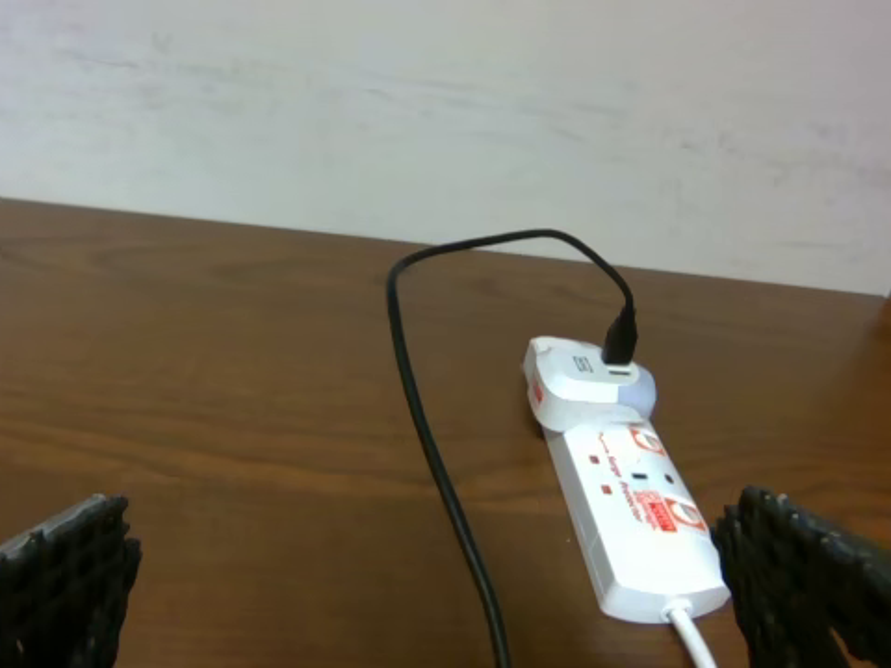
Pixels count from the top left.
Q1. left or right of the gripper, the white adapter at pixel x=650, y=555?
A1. Confirmed: right.

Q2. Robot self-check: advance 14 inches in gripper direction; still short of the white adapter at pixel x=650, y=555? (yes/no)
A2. No.

